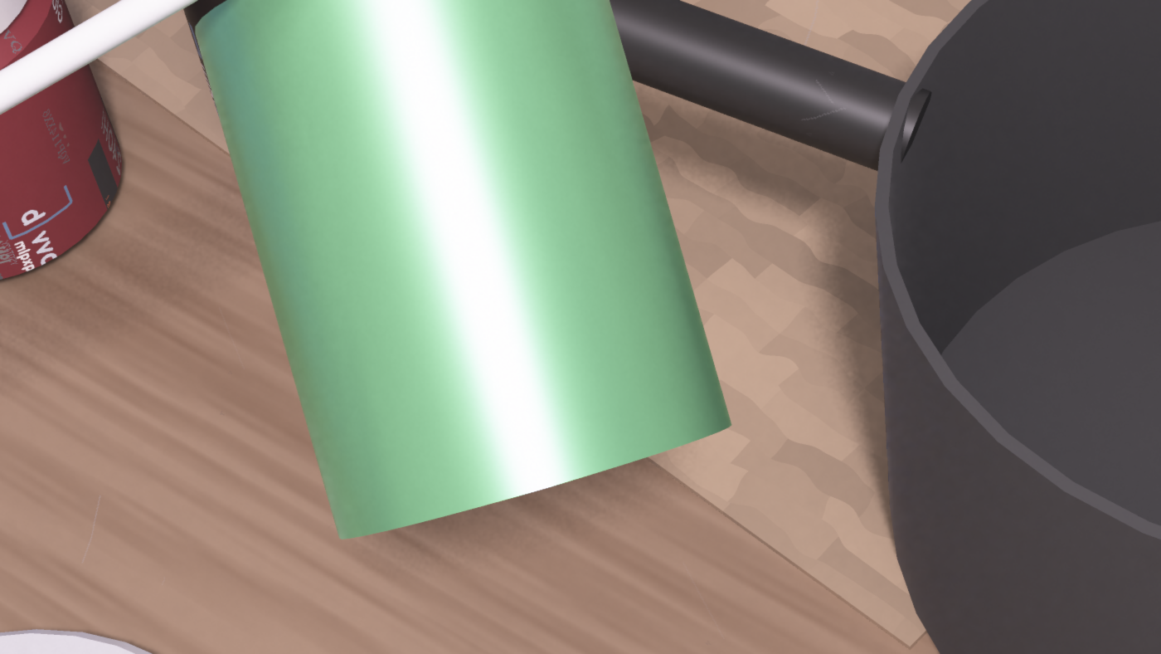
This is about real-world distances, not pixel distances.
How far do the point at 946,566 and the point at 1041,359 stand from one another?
106 mm

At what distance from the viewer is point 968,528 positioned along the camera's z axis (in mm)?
500

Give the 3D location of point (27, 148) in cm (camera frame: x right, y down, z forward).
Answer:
(-15.5, -5.0, 64.2)

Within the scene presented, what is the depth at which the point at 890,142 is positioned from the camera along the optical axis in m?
0.515

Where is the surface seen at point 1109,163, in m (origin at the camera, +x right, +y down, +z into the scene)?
(0.142, -0.044, 0.614)

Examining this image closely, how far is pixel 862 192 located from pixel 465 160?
30.9cm

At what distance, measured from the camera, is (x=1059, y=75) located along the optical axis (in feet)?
1.902

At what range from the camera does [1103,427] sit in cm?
59.5

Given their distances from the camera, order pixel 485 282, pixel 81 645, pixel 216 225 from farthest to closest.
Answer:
pixel 216 225 > pixel 81 645 > pixel 485 282

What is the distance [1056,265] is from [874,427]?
0.072m

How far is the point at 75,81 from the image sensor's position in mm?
653

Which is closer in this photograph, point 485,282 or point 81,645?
point 485,282

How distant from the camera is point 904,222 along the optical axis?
21.36 inches

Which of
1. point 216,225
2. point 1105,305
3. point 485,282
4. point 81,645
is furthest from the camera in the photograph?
point 216,225

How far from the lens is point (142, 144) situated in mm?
707

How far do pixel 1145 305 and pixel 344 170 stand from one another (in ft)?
1.028

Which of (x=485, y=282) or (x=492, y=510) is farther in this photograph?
(x=492, y=510)

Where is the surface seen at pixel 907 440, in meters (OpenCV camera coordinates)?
(0.074, 0.026, 0.517)

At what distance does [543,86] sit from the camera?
0.374 m

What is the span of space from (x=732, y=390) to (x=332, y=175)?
0.868 ft

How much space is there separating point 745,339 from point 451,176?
10.74 inches

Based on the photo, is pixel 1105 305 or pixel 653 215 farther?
pixel 1105 305

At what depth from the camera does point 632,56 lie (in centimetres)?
53.6
